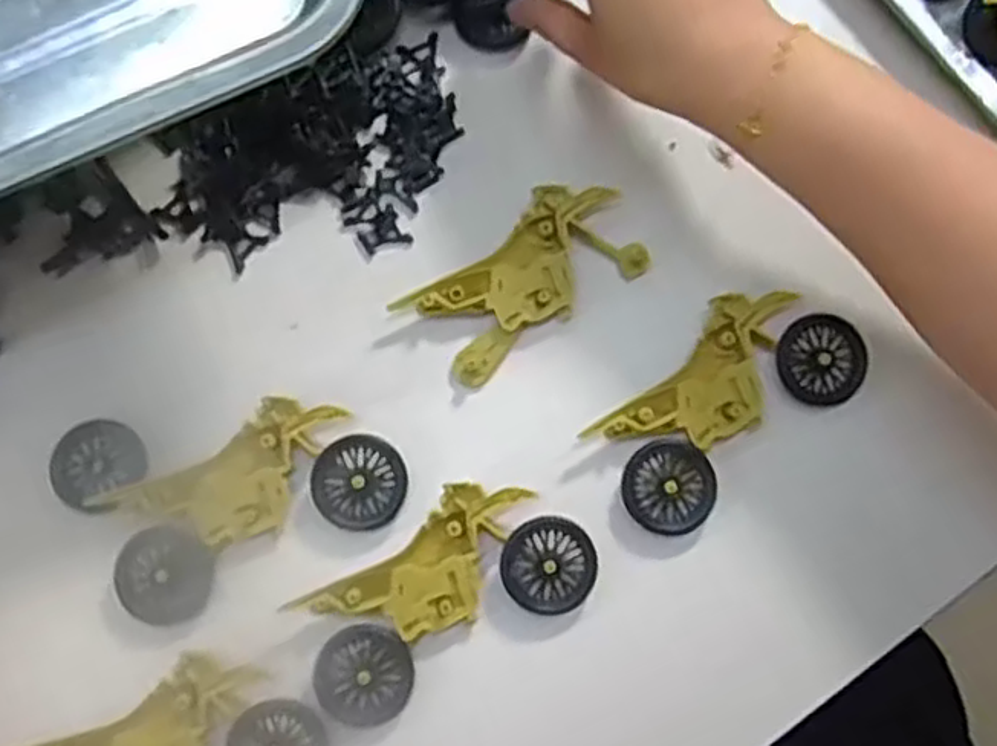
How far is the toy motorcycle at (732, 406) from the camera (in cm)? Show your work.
Edges: (626, 510), (849, 322)
True span ≈ 12.1 cm
Span in the image = √((849 − 626)² + (510 − 322)²) = 292 px
Focal length ≈ 930 px
Depth = focal length × true span ÷ span in the image = 930 × 12.1 ÷ 292 = 38.5 cm
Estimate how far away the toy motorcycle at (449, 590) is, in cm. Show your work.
Edges: (313, 690), (581, 528)
True span ≈ 12.3 cm
Span in the image = √((581 − 313)² + (690 − 528)²) = 313 px
Depth = focal length × true span ÷ span in the image = 930 × 12.3 ÷ 313 = 36.5 cm
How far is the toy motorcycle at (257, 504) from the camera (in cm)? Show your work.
Edges: (113, 585), (395, 450)
True span ≈ 12.5 cm
Span in the image = √((395 − 113)² + (585 − 450)²) = 313 px
Depth = focal length × true span ÷ span in the image = 930 × 12.5 ÷ 313 = 37.1 cm
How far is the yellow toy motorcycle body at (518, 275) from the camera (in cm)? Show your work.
Edges: (424, 316), (611, 187)
True span ≈ 9.8 cm
Span in the image = √((611 − 424)² + (316 − 187)²) = 227 px
Depth = focal length × true span ÷ span in the image = 930 × 9.8 ÷ 227 = 40.1 cm
